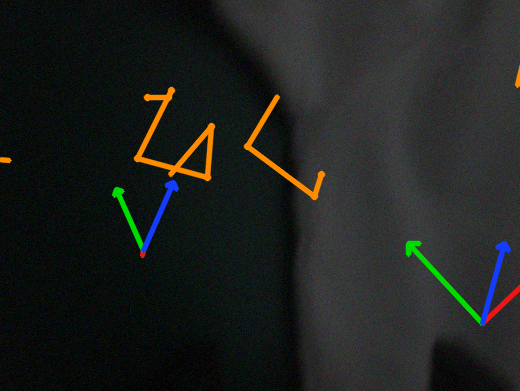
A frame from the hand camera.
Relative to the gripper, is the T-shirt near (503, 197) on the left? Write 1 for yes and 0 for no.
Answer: 0
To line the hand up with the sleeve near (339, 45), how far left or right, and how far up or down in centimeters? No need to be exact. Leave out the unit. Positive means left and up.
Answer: 0, 7
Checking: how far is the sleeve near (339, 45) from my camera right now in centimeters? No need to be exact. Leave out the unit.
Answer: 15
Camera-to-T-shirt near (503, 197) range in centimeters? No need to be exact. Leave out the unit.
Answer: 16
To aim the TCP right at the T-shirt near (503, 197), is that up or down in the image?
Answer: up
